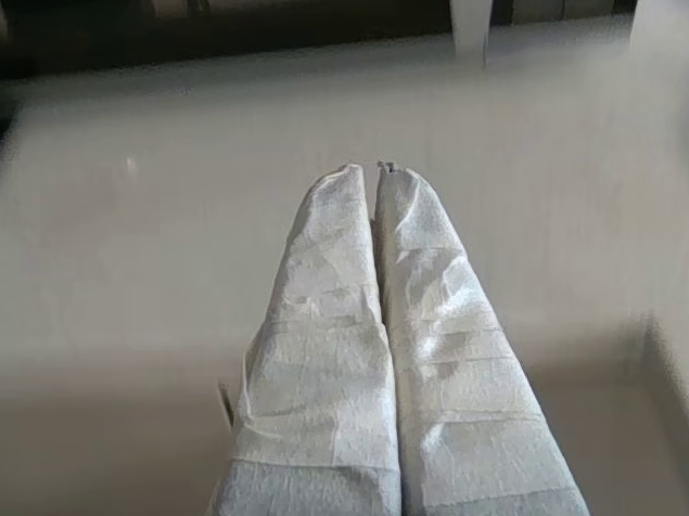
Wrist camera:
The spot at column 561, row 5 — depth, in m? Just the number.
0.461
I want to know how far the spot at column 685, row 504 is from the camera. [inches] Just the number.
11.8
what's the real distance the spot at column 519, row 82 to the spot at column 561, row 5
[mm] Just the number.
59
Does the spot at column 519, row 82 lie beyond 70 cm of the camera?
nope
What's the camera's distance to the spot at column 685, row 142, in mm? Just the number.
409
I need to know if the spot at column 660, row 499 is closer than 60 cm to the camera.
yep
